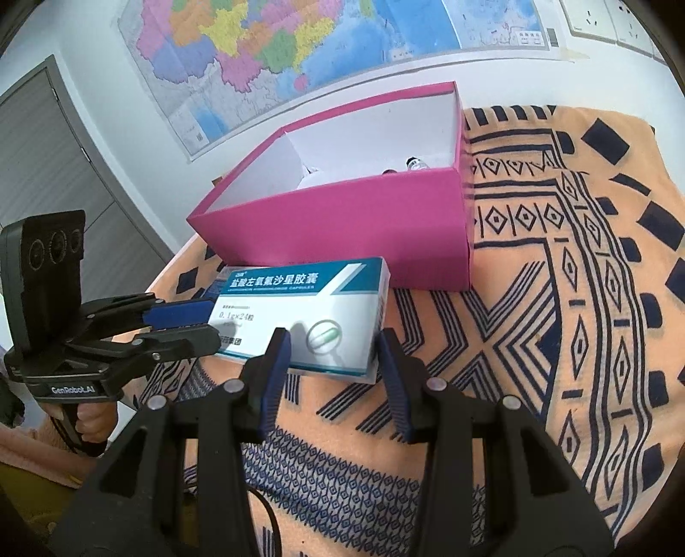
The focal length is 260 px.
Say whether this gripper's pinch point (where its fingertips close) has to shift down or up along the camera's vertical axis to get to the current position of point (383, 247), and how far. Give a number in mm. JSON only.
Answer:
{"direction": "up", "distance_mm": 52}

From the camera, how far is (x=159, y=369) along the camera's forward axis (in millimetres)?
268

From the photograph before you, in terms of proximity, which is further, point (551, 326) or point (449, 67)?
point (449, 67)

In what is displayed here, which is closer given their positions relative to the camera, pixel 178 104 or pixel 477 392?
pixel 477 392

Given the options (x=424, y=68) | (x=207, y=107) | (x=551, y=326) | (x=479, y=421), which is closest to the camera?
(x=479, y=421)

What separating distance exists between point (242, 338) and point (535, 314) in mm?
193

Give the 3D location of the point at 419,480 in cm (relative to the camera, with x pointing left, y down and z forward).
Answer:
(-4.8, 11.7, 10.5)

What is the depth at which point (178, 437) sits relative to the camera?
6.0 cm

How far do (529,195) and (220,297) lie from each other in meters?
0.308

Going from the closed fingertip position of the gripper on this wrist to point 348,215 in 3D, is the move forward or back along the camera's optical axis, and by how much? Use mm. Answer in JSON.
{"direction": "forward", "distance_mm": 43}

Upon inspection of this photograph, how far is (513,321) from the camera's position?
5.77 inches

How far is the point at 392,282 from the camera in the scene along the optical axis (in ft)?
0.696

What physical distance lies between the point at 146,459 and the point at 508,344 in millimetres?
190

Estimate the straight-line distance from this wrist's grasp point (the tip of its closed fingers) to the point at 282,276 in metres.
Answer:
0.054

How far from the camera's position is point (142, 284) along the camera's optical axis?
118.1cm

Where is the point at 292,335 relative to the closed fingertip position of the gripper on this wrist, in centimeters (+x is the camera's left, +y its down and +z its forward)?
(2.1, -0.2, 0.2)

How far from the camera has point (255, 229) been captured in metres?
0.226

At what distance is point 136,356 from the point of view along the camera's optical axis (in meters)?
0.104

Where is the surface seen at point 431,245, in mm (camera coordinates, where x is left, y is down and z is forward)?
(-65, -16, 163)

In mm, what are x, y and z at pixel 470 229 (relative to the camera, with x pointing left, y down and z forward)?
(-104, -30, 177)

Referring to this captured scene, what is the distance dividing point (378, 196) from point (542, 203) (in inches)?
7.67

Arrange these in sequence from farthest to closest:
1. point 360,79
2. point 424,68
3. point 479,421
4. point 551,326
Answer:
point 360,79 → point 424,68 → point 551,326 → point 479,421

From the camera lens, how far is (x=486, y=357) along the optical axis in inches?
5.57

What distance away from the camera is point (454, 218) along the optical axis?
0.139 m

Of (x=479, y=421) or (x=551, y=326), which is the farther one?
(x=551, y=326)

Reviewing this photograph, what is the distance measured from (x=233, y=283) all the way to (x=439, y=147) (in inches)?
12.61
